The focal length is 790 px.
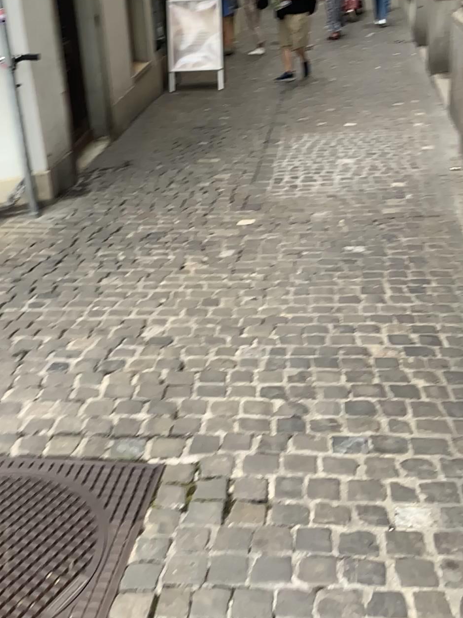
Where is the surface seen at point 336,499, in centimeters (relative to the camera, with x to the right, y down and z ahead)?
(27, 49, 212)

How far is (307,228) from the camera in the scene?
4390 mm

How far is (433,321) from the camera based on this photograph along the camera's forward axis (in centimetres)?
316

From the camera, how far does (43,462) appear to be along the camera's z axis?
2.35 metres

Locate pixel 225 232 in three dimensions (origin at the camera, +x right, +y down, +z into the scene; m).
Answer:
(-0.03, -0.43, 4.38)

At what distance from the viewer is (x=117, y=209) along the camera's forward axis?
4.84 metres

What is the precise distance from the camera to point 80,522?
210cm

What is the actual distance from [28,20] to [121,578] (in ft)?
12.3

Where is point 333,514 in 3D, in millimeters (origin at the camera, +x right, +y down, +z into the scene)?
(257, 517, 2063)

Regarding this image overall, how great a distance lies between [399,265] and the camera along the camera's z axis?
3.78 metres

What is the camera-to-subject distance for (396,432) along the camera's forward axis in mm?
2411

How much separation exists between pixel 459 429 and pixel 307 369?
23.8 inches

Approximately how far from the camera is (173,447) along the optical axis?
7.84 ft

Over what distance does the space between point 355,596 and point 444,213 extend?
3.11 metres

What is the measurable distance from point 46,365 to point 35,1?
281 centimetres

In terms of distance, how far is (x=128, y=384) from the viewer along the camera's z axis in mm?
2784
